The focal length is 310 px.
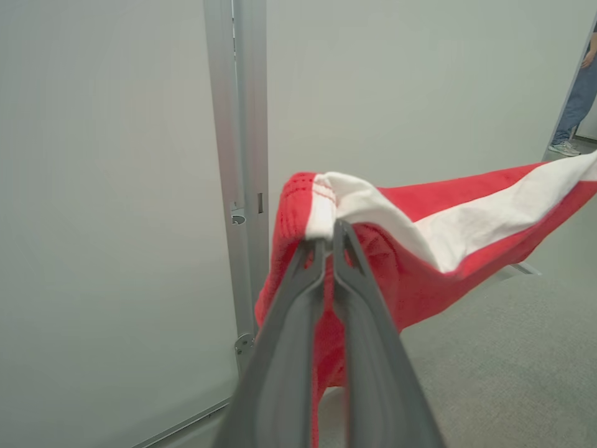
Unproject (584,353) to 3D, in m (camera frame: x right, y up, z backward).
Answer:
(0.414, -0.190, -0.400)

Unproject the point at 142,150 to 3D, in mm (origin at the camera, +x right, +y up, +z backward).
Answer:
(-171, 82, -340)

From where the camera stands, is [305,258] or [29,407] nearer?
[305,258]

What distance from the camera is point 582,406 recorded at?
326mm

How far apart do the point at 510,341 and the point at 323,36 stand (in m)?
0.507

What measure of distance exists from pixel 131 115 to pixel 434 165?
22.23 inches

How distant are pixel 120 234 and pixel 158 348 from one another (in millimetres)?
210

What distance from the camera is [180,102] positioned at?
13.14 inches

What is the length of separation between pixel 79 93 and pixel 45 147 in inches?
2.46

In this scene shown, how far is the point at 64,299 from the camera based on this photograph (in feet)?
1.253

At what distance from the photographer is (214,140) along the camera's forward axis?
0.374 metres

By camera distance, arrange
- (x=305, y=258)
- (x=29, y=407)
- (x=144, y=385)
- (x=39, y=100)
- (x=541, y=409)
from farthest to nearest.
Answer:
(x=144, y=385)
(x=29, y=407)
(x=541, y=409)
(x=39, y=100)
(x=305, y=258)

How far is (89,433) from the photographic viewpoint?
0.490 metres

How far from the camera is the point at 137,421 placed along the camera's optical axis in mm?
528

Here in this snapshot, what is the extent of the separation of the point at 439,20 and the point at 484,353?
52.3 centimetres

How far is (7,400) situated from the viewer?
1.327 ft

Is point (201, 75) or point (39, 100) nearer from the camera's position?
point (39, 100)

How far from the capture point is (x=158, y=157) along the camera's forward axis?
35.1cm

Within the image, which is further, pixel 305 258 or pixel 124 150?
pixel 124 150

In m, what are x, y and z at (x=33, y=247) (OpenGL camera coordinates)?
(-0.285, -0.025, -0.337)

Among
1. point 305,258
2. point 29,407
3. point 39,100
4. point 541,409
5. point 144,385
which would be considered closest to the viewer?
point 305,258

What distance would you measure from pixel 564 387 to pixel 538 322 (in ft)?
0.431

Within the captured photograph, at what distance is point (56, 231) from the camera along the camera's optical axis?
0.340m
